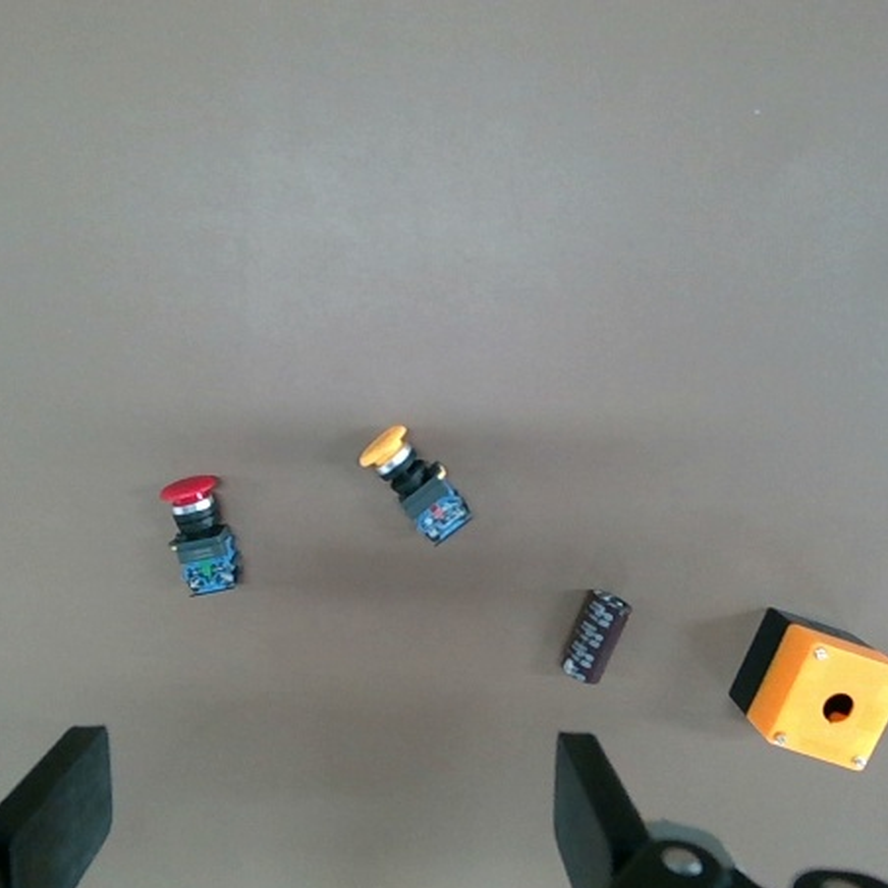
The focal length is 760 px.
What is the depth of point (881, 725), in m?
0.51
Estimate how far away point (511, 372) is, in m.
0.52
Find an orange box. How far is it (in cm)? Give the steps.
Pixel: (820, 688)
Edge pixels: (788, 749), (844, 632)
Span in the image = √((844 − 788)² + (749 − 632)²) = 130 px
Actual span ≈ 8.8 cm
Depth = focal length × actual span / span in the image = 760 × 8.8 / 130 = 51.4 cm
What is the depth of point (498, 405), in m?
0.52
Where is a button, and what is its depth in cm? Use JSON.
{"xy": [201, 527], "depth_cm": 51.9}
